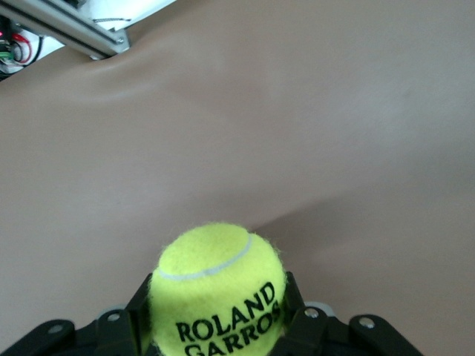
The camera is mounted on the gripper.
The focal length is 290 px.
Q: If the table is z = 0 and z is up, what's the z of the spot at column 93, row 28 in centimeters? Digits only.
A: 6.3
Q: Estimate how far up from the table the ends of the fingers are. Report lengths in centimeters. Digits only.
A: 32.5
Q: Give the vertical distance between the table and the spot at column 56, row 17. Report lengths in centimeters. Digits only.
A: 13.4
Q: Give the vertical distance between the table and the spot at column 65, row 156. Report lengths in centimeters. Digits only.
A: 0.0
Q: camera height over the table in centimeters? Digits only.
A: 47.7
